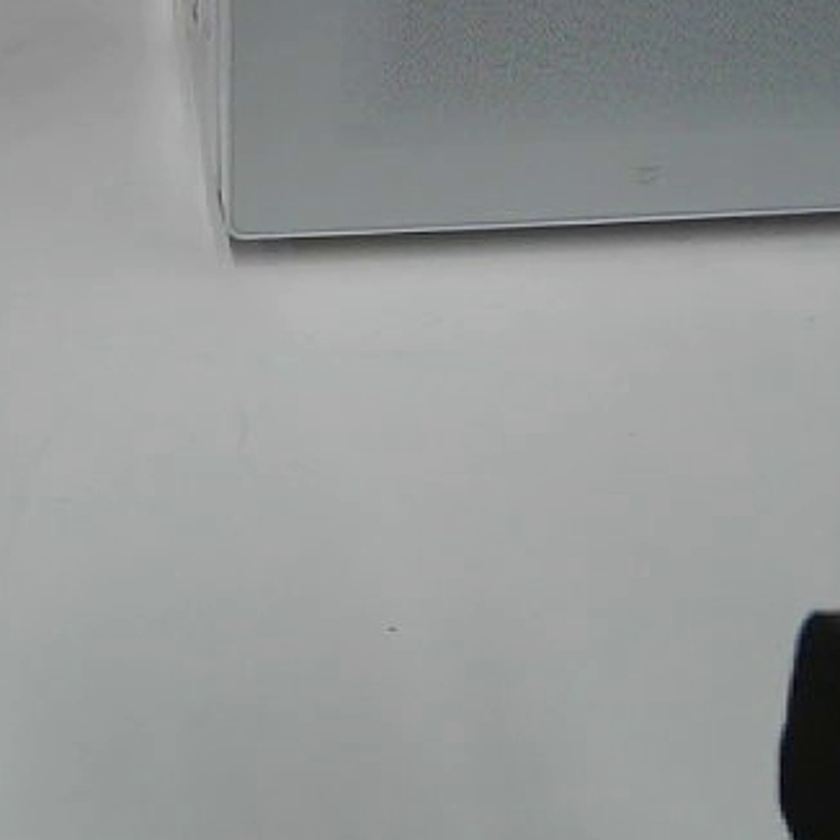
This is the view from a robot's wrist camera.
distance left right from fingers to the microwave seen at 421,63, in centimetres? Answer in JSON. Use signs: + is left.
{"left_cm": -5.1}

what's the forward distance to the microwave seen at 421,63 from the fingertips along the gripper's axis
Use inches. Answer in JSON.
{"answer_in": 14.6}

